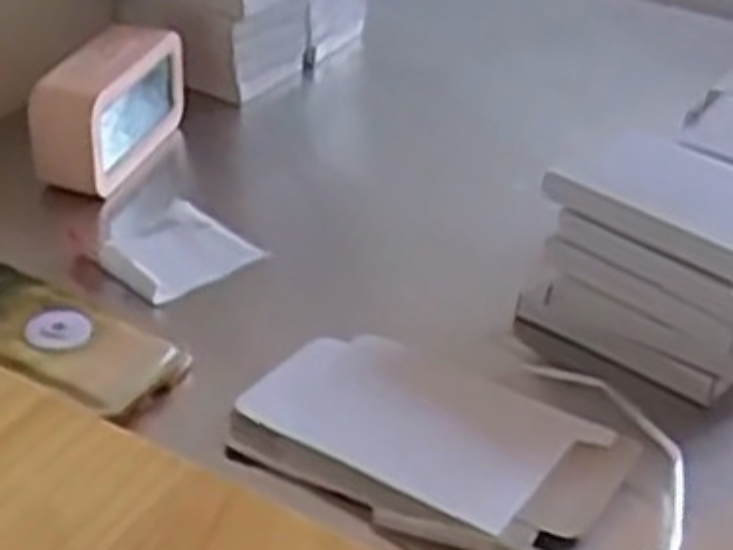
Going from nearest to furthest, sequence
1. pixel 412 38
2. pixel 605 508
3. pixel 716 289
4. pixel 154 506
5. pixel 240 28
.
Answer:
pixel 154 506
pixel 605 508
pixel 716 289
pixel 240 28
pixel 412 38

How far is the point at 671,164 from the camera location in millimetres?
761

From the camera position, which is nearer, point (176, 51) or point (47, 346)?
point (47, 346)

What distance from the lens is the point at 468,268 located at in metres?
1.246

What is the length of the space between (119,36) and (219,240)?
188 mm

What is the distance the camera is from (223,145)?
100.7cm

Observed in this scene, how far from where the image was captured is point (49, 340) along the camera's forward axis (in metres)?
0.690

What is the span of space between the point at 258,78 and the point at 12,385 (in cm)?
46.5

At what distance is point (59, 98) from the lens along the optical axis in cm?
83.6

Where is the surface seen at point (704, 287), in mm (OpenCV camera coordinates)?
(180, 7, 684)

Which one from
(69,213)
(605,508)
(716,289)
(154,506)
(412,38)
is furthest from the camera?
(412,38)

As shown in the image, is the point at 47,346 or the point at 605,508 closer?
the point at 605,508

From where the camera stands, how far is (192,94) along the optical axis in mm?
971

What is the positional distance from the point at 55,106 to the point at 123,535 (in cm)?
38.8

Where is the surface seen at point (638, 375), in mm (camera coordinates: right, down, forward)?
(156, 58, 734)

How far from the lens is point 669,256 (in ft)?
2.303

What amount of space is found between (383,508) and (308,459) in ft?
0.149

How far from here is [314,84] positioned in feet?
3.630

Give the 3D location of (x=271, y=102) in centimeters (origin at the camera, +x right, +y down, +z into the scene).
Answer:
(-8.3, -15.1, 111.4)

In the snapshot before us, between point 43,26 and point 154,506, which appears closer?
point 154,506

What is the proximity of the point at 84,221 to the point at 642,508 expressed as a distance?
43.5 centimetres

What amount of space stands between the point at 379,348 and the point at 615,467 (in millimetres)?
149

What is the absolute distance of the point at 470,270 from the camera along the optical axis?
4.095ft
